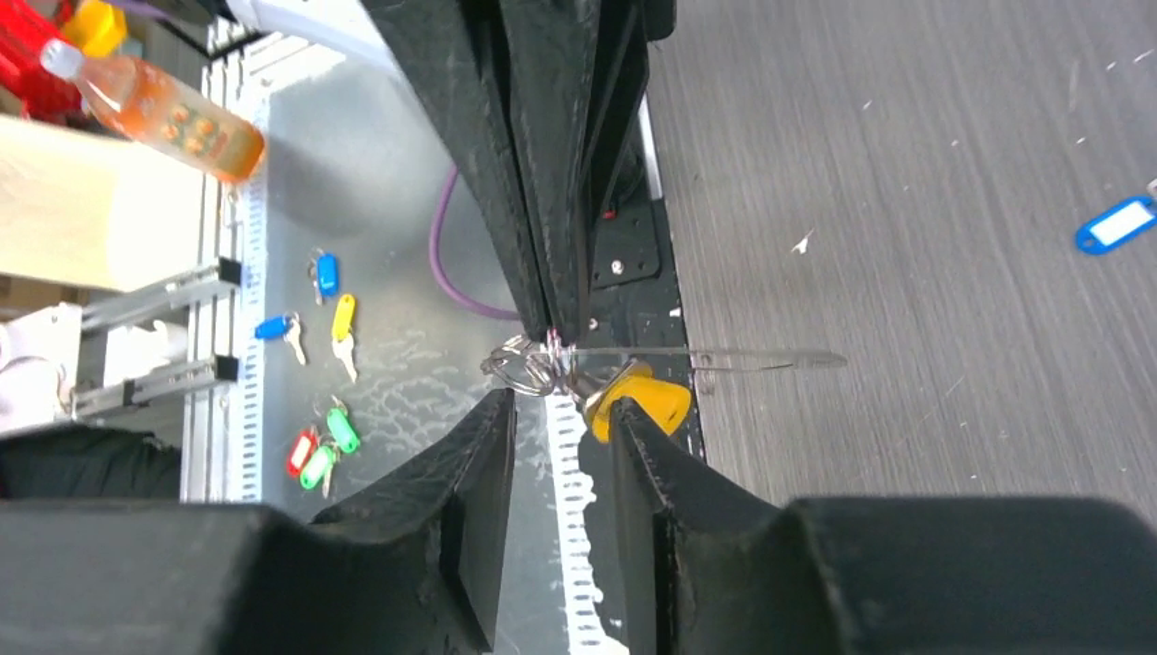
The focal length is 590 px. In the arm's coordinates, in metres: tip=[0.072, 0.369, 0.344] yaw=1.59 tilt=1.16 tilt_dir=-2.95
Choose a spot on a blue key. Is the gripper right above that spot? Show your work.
Blue key: at (1115, 228)
Spot straight below the gripper: (725, 459)
Gap right in the picture: about 0.259 m
Gap up in the picture: about 0.140 m
Picture right, in the arm's axes = (cos(yaw), sin(yaw)) = (cos(1.59), sin(1.59)) = (-0.019, 1.000)
Picture up, in the arm's axes = (-sin(yaw), cos(yaw)) = (-1.000, -0.019)
Move = gap right * picture right + gap up * picture up = 0.259 * (-0.019, 1.000) + 0.140 * (-1.000, -0.019) = (-0.145, 0.256) m
Target = tip + move = (0.072, 0.369) + (-0.145, 0.256) = (-0.073, 0.625) m
Distance to move = sqrt((-0.145)^2 + 0.256^2) = 0.294 m
Lined up (within 0.02 m)? 0.294 >= 0.02, so no
